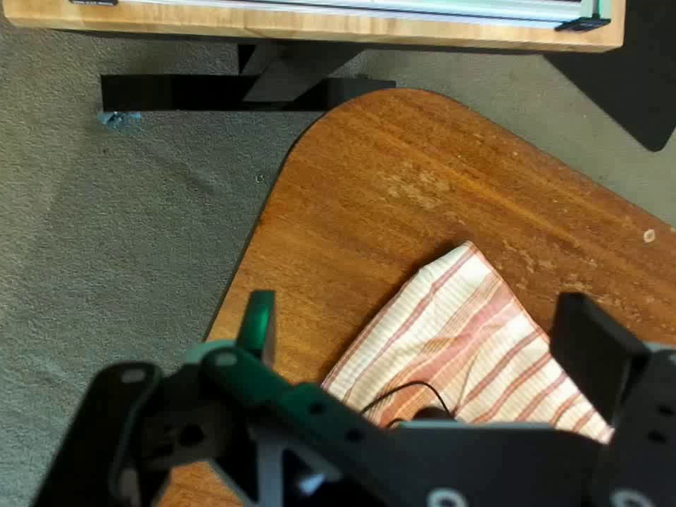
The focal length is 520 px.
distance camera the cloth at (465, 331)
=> 52.6 centimetres.
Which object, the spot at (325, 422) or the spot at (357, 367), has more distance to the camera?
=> The spot at (357, 367).
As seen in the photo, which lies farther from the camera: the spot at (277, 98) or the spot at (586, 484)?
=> The spot at (277, 98).
